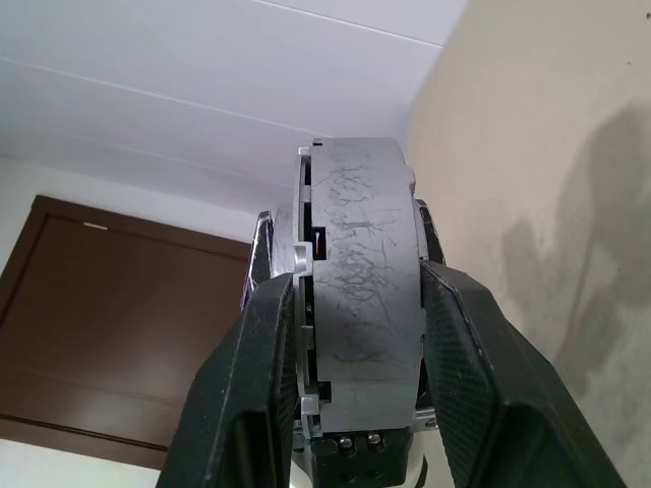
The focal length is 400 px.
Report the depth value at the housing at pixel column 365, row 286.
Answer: 91 millimeters
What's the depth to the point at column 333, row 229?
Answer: 96 millimeters
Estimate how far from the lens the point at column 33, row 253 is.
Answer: 1305 millimeters
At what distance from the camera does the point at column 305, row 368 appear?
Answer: 94 millimeters
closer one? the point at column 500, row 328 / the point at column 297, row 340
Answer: the point at column 500, row 328
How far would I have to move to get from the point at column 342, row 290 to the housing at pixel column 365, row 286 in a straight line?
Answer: 5 millimeters
